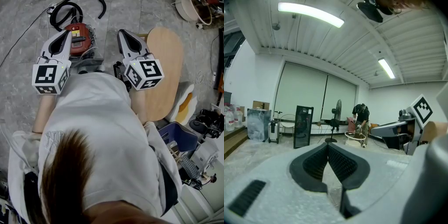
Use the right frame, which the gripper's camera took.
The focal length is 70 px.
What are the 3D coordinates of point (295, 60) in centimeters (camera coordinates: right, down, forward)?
(-143.4, -190.9, 175.7)

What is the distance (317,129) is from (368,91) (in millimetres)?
3605

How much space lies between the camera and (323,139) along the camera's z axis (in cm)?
218.5

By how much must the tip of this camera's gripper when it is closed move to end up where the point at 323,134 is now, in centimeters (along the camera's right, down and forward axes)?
(-47.6, 83.4, 240.7)

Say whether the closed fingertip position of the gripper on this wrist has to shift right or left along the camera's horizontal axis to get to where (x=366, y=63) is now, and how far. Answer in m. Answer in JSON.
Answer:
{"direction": "right", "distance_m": 1.185}

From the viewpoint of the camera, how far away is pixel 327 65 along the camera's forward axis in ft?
7.531

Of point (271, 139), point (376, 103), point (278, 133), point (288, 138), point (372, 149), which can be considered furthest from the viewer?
point (376, 103)

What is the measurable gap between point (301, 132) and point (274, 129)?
694mm

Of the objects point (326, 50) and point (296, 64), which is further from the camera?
point (296, 64)

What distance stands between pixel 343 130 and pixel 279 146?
8.317 feet

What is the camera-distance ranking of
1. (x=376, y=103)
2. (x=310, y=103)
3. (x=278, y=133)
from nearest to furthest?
1. (x=278, y=133)
2. (x=310, y=103)
3. (x=376, y=103)

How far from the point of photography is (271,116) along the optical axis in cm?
152.5

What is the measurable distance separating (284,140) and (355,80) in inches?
150.87

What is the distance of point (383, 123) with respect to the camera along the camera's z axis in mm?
3048

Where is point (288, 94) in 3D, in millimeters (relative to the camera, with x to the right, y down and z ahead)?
(-1664, -608, 1905)

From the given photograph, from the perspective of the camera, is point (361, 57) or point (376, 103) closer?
point (361, 57)

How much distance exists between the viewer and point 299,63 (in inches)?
76.60

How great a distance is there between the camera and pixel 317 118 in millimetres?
2585

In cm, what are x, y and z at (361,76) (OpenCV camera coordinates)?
(134.5, -178.2, 307.8)

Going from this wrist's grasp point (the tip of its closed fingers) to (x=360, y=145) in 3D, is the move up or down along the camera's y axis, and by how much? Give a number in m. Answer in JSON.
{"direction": "down", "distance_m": 0.918}

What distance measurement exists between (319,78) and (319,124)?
6.273 feet

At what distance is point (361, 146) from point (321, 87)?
8.591 ft

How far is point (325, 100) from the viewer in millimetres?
2703

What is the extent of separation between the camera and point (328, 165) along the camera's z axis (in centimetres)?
109.3

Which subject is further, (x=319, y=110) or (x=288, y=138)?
(x=319, y=110)

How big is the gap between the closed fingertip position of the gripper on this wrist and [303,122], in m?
1.478

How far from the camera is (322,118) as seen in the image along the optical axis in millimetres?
2708
